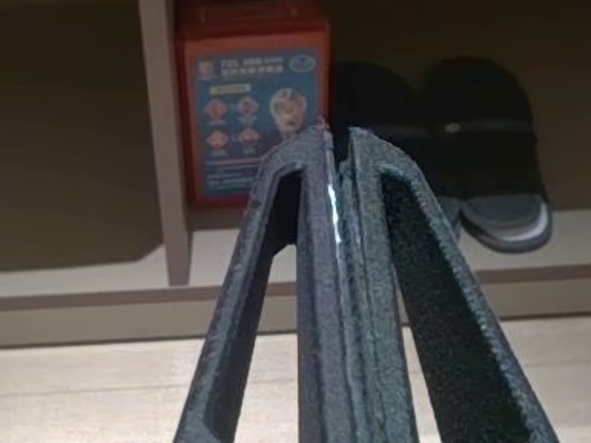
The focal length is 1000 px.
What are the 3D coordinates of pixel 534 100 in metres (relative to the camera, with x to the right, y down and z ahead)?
(0.263, -0.134, 1.115)

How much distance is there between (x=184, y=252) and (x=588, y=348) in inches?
15.42

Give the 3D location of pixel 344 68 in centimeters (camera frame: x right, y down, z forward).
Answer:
(5.3, -16.9, 110.4)

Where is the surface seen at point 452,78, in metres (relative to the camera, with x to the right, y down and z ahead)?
(0.169, -0.155, 1.094)

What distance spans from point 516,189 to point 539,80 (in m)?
0.223

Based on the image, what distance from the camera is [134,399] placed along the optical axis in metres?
0.907

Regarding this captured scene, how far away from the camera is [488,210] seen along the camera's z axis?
0.952 meters

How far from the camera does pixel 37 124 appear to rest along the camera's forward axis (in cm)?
107.1

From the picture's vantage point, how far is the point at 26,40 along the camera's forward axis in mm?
1181

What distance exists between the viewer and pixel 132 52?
1159 mm

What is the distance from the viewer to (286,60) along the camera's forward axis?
89.0 centimetres

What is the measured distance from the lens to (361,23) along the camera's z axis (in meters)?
1.215

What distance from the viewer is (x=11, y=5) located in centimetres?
123.1

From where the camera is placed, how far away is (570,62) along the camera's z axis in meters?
1.166

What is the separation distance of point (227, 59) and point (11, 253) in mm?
278
